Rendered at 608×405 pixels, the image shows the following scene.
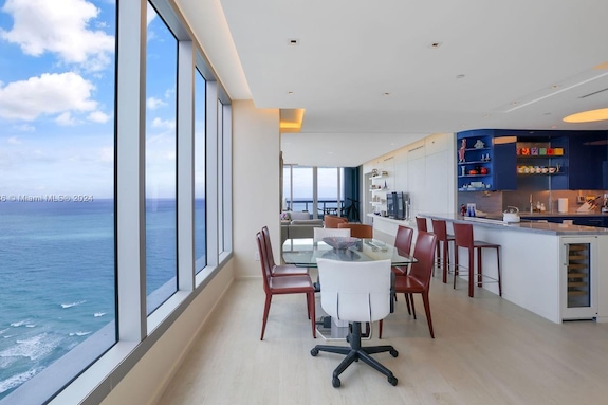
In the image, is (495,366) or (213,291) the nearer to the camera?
(495,366)

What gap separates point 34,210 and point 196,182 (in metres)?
2.03

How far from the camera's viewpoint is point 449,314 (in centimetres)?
369

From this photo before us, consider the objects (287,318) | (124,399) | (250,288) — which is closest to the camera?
(124,399)

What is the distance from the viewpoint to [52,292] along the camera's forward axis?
1463 mm

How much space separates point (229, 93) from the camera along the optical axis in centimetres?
479

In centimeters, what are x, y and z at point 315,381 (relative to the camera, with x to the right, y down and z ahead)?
(8, 128, 235)

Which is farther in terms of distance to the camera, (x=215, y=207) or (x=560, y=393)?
(x=215, y=207)

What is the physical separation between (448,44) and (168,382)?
3.34m

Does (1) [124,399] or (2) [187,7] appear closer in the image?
(1) [124,399]

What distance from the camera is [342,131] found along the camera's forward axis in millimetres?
6485

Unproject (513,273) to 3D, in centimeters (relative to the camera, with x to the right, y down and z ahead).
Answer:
(263, 89, 418)

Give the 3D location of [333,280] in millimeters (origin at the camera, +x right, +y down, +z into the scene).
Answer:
(207, 551, 2313)

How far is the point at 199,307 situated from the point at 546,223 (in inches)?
179

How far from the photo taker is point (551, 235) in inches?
142

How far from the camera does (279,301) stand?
415cm

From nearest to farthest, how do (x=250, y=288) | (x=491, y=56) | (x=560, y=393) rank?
(x=560, y=393), (x=491, y=56), (x=250, y=288)

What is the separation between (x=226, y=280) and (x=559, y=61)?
446cm

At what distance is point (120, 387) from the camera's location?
1650mm

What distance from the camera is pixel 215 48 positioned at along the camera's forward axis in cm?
339

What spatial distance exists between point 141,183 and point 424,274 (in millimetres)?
2594

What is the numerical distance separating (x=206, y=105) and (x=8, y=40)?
3.05 metres

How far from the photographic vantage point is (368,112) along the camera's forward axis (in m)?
4.90
